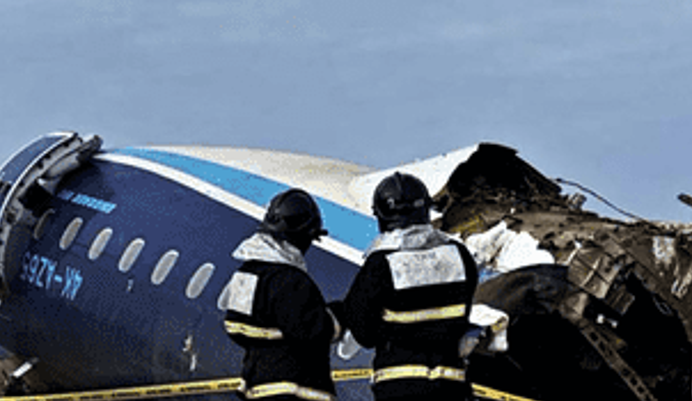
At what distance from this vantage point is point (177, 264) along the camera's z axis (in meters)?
17.0

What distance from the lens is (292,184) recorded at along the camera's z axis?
57.7 feet

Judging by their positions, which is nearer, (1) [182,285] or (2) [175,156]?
(1) [182,285]

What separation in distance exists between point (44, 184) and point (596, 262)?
898 cm

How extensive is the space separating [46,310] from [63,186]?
6.80ft

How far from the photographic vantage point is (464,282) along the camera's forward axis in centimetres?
982

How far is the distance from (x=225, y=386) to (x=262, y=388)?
5936mm

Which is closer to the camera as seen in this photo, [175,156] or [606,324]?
[606,324]

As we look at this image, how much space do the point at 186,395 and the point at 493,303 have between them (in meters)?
4.08

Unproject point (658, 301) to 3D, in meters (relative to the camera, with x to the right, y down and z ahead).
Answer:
(3.56, 1.15, 15.65)

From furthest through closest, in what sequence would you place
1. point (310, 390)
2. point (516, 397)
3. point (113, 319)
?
point (113, 319)
point (516, 397)
point (310, 390)

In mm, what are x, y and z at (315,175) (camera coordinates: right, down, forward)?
(-406, -334, 18444)

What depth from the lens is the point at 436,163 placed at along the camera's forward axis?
17.1 metres

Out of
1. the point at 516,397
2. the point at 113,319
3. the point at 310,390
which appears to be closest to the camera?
the point at 310,390

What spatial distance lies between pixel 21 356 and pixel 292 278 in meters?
11.9

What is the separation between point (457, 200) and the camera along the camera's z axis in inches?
666

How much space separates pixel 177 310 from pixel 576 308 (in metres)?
4.82

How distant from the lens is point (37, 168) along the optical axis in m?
20.4

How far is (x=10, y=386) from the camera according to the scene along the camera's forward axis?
78.4 feet

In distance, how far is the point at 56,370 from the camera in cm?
1994

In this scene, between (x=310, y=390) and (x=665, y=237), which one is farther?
(x=665, y=237)

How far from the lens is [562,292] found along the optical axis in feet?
48.9

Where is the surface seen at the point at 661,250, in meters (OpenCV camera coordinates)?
(3.55, 0.57, 15.47)
